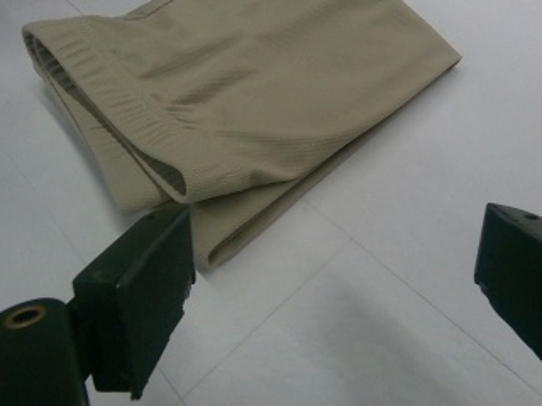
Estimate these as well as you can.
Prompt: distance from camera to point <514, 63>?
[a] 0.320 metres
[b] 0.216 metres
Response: [b] 0.216 metres

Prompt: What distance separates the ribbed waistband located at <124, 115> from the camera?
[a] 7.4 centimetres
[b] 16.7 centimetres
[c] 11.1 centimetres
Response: [b] 16.7 centimetres

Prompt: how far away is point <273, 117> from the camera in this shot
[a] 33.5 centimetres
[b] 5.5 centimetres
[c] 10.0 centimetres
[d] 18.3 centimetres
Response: [d] 18.3 centimetres

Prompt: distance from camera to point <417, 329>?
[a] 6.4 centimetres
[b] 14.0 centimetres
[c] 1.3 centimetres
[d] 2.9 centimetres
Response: [b] 14.0 centimetres

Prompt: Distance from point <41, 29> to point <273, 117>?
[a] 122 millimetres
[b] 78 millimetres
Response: [a] 122 millimetres

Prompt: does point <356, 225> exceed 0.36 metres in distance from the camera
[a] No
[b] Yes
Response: [a] No

